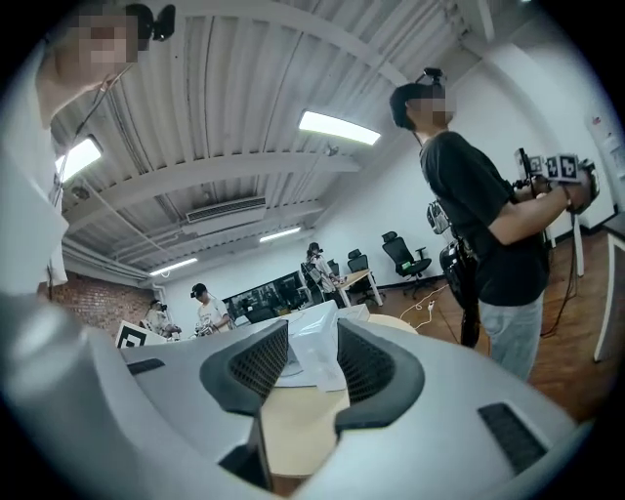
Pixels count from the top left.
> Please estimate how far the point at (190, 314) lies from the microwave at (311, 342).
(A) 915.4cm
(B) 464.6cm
(B)
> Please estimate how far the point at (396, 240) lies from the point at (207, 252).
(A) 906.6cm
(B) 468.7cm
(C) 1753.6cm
(B)
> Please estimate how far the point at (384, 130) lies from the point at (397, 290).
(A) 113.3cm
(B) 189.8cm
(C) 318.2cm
(C)
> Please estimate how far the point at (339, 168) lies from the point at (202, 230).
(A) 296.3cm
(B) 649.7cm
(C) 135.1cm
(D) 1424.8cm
(A)
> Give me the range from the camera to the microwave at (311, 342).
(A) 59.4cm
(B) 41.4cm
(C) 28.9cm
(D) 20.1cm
(B)
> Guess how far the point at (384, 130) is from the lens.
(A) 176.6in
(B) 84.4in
(B)
